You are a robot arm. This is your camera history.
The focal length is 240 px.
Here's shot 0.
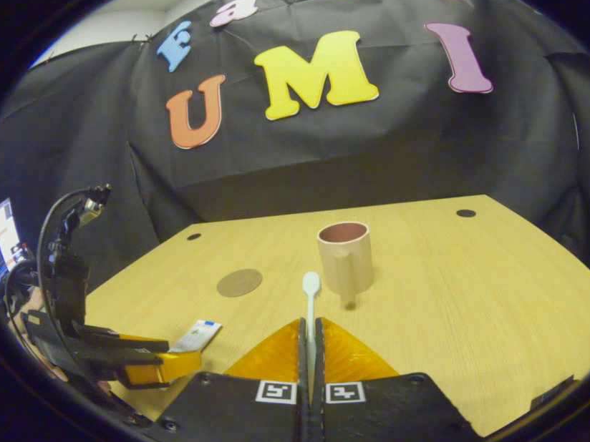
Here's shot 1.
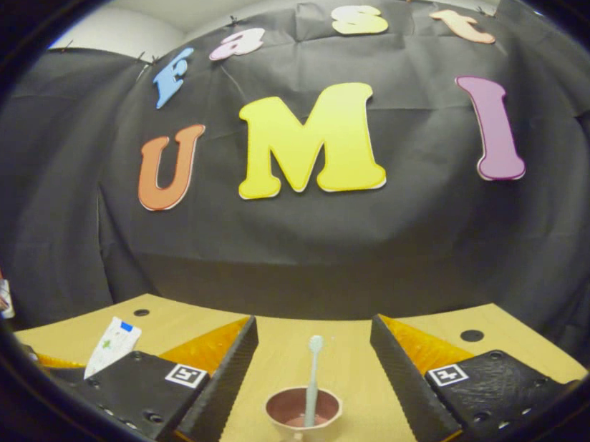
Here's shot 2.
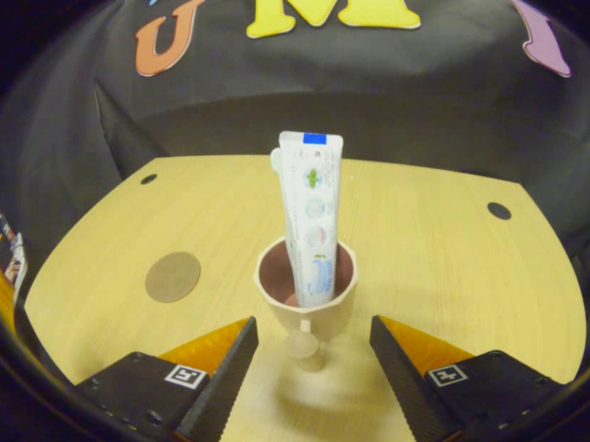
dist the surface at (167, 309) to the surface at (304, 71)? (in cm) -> approximately 51.4 cm
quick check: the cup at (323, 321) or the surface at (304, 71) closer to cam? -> the cup at (323, 321)
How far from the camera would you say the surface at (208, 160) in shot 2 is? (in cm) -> approximately 59.1 cm
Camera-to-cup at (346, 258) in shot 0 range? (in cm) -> approximately 27.4 cm
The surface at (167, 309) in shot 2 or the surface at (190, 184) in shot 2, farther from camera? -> the surface at (190, 184) in shot 2
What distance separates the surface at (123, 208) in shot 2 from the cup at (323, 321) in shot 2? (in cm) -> approximately 59.8 cm
